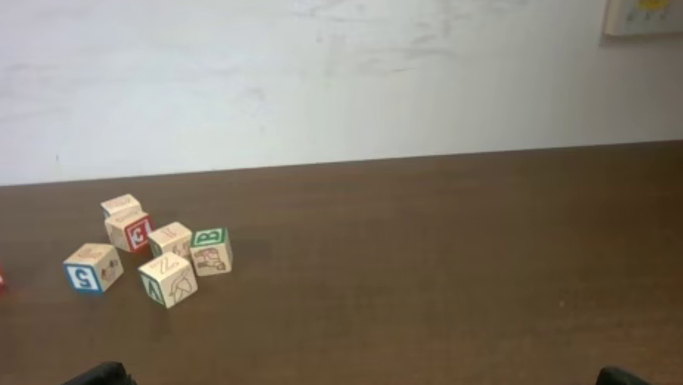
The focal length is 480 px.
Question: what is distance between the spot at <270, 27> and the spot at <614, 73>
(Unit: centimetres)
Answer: about 42.3 cm

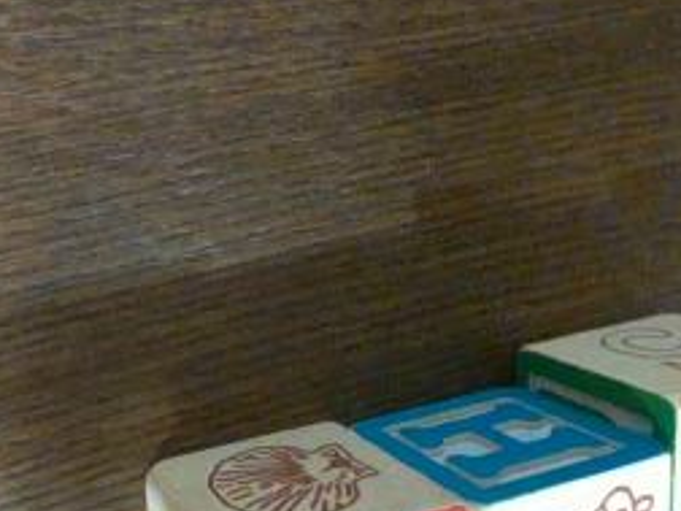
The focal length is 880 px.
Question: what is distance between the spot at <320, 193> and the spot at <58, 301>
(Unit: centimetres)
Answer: about 3.9 cm

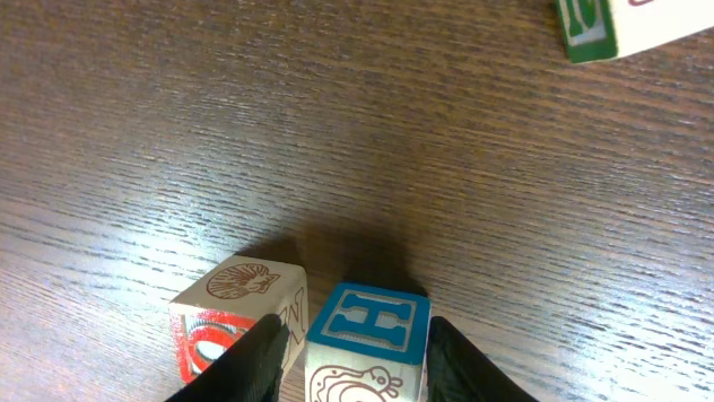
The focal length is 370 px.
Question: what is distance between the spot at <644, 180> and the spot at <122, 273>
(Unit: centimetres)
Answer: about 18.1 cm

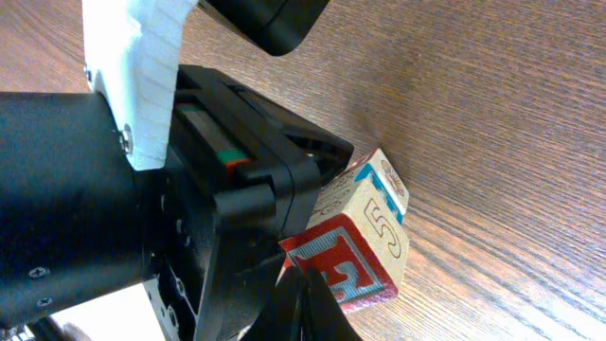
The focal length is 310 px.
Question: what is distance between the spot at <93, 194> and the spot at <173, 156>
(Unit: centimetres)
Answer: about 2.1 cm

